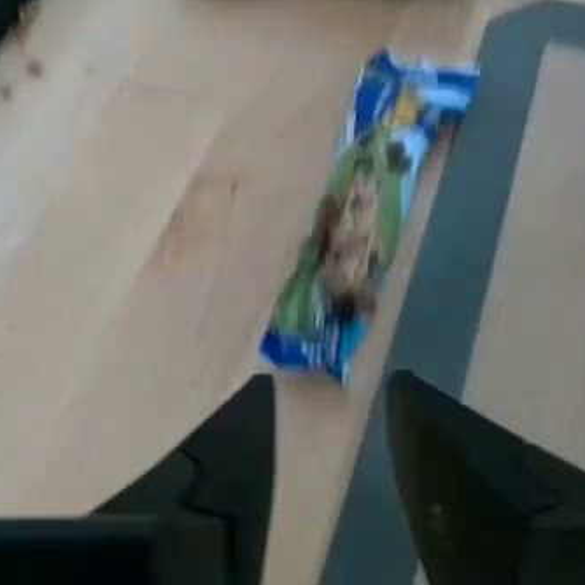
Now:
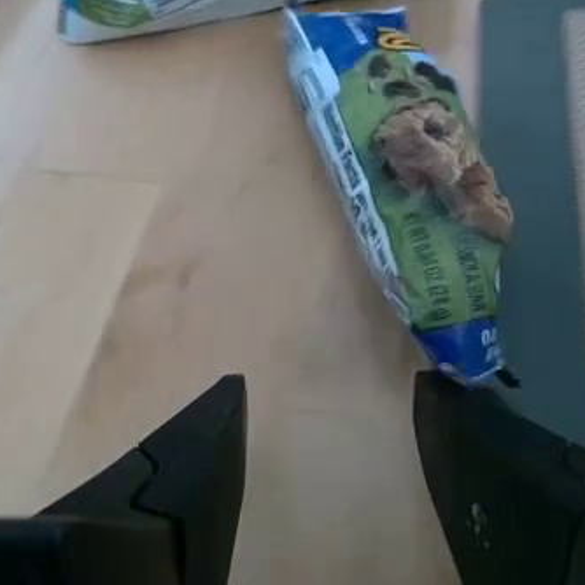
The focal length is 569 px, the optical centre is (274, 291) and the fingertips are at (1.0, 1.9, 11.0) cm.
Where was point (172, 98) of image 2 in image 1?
[243, 50]
